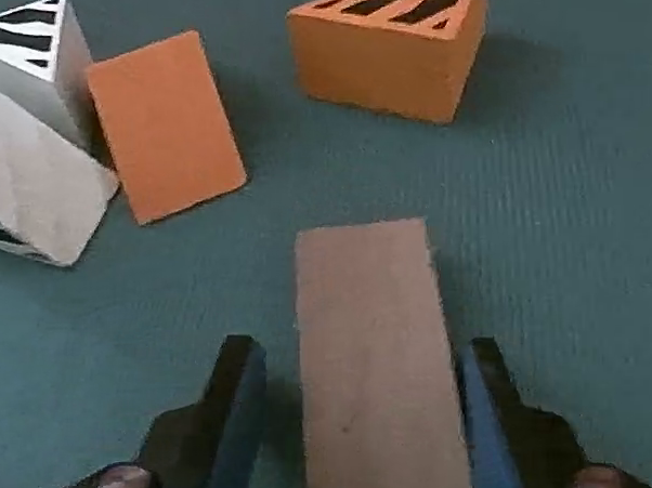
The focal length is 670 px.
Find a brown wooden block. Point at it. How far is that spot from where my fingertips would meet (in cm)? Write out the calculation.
Where the fingertips would meet: at (363, 366), depth ≈ 12.9 cm
Brown wooden block: at (387, 450), depth ≈ 10.6 cm
Ahead = object depth − fingertip depth = 10.6 − 12.9 = -2.3 cm
Right of the fingertips ≈ 0.4 cm
Down from the fingertips ≈ 0.9 cm
Total distance = √(ahead² + right² + down²) = √((-2.3)² + 0.4² + 0.9²) = 2.5 cm
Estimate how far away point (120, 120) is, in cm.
15.4
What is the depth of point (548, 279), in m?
0.141
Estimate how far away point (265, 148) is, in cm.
17.1
